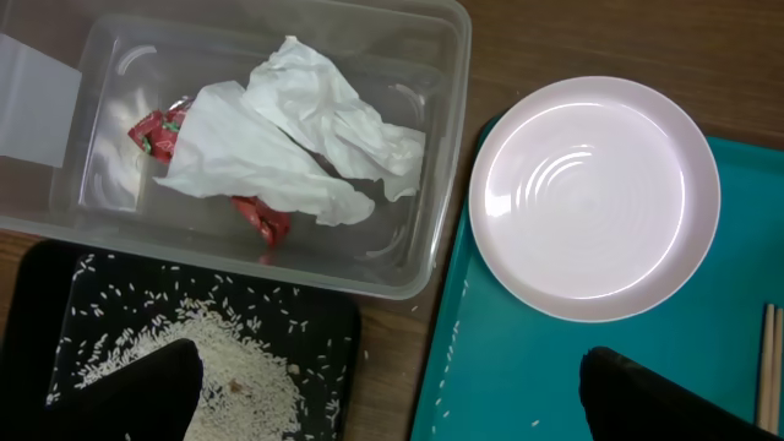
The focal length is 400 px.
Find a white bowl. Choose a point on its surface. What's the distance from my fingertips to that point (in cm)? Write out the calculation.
Where the fingertips would meet: at (389, 362), depth ~ 9.5 cm
White bowl: at (594, 197), depth ~ 32.2 cm
Forward = object depth - fingertip depth = 32.2 - 9.5 = 22.7 cm
Right of the fingertips ~ 16.4 cm
Down from the fingertips ~ -5.3 cm
Total distance = sqrt(forward**2 + right**2 + down**2) = sqrt(22.7**2 + 16.4**2 + (-5.3)**2) = 28.5 cm
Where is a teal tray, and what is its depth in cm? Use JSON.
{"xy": [505, 390], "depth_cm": 32.1}
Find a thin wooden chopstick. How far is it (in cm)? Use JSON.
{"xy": [766, 368], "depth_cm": 31.1}
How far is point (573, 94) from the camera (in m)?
0.313
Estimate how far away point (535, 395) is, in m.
0.320
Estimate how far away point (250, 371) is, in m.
0.329
